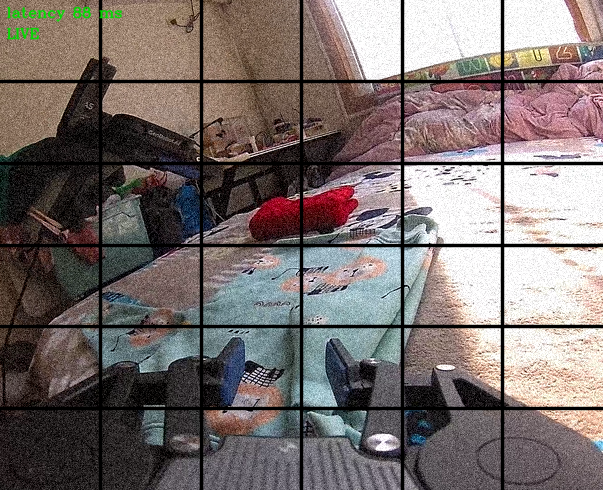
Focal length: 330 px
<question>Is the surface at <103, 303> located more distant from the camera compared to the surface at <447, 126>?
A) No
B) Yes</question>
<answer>A</answer>
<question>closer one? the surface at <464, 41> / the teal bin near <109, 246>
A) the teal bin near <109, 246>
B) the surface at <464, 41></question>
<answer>A</answer>
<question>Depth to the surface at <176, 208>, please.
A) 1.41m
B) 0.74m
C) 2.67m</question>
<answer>A</answer>
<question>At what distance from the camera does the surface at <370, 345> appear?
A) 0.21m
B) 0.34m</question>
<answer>A</answer>
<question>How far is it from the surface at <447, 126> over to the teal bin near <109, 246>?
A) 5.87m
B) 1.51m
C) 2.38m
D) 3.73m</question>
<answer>B</answer>
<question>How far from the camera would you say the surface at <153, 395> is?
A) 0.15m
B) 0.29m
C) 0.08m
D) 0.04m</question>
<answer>C</answer>
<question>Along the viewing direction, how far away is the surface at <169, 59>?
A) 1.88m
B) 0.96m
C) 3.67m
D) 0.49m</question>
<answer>A</answer>
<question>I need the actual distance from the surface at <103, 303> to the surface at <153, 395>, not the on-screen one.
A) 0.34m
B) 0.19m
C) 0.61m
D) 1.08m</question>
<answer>C</answer>
